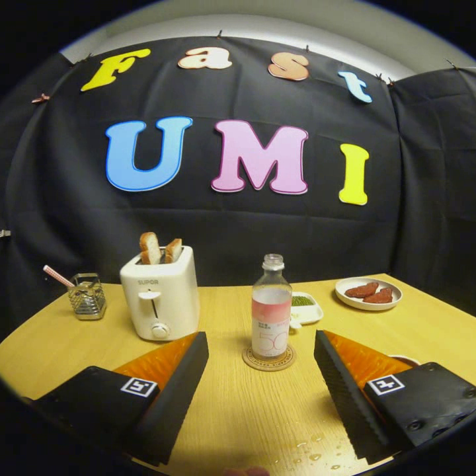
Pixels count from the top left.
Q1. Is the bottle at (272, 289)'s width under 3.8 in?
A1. Yes

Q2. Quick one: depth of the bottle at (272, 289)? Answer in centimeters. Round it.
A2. 29 cm

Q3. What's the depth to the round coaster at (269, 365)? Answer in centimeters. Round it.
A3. 30 cm

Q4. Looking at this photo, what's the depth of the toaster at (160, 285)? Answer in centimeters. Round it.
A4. 31 cm

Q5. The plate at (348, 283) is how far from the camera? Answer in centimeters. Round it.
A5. 63 cm

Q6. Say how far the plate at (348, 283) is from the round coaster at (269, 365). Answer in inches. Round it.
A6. 17 in

